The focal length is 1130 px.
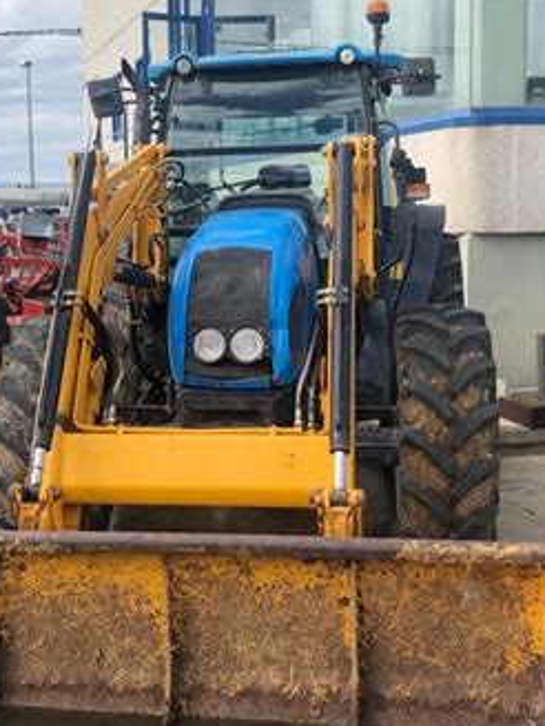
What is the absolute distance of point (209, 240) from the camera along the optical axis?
443cm

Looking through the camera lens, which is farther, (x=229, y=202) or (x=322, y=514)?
(x=229, y=202)

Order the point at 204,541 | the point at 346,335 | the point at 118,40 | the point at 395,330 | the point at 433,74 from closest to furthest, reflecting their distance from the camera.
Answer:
the point at 204,541, the point at 346,335, the point at 395,330, the point at 433,74, the point at 118,40

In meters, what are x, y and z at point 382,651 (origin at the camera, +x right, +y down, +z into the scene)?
(0.31, 0.81, 3.25)

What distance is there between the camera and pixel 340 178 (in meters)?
4.29

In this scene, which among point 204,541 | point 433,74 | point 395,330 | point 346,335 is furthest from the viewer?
point 433,74

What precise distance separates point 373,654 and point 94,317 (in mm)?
1748

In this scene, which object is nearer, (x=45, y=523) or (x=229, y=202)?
(x=45, y=523)

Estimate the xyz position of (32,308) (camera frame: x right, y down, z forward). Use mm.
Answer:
(-2179, -492, 10141)

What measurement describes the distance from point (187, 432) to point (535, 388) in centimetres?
568

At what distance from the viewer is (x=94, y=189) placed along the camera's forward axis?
14.8 feet

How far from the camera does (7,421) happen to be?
14.3 feet

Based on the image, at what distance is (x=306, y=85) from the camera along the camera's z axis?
5.58 meters

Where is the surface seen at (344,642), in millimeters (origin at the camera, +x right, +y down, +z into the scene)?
(199, 785, 3228)

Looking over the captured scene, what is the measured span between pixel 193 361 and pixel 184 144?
1675 millimetres

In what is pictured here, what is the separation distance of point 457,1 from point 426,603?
677cm

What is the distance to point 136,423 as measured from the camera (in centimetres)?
462

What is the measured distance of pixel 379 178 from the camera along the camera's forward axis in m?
5.21

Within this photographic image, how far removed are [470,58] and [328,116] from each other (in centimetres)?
362

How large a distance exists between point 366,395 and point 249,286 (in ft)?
3.03

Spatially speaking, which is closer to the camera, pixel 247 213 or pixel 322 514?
pixel 322 514

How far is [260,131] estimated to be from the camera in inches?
219

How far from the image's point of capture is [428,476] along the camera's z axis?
14.1 ft
